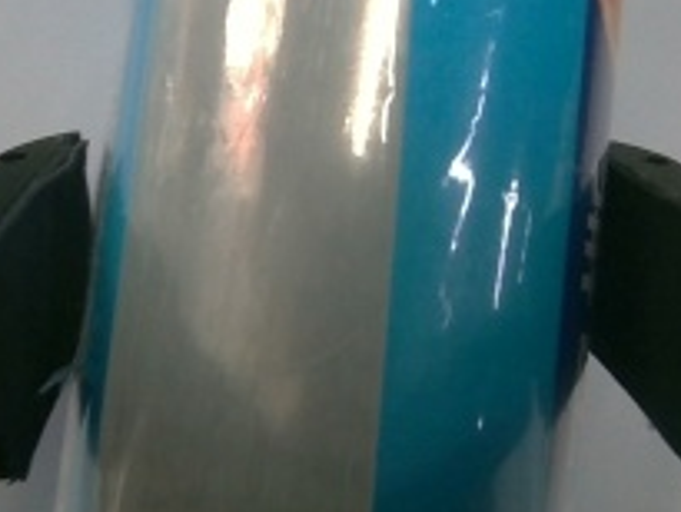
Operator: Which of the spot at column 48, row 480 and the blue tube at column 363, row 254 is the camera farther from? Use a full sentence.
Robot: Measured from the camera, the farther of the spot at column 48, row 480 and the blue tube at column 363, row 254 is the spot at column 48, row 480.
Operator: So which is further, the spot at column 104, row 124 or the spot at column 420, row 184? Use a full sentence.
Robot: Of the spot at column 104, row 124 and the spot at column 420, row 184, the camera is farther from the spot at column 104, row 124.
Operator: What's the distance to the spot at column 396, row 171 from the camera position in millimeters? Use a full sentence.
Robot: The camera sees the spot at column 396, row 171 at a depth of 75 millimetres.
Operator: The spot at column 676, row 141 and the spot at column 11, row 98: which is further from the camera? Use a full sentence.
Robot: Of the spot at column 676, row 141 and the spot at column 11, row 98, the more remote from the camera is the spot at column 676, row 141.
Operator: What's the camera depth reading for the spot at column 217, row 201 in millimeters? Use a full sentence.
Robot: The distance between the lens and the spot at column 217, row 201 is 75 millimetres.
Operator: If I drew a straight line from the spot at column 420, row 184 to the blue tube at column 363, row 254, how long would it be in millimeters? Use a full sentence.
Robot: The actual distance between the spot at column 420, row 184 and the blue tube at column 363, row 254 is close to 9 millimetres.
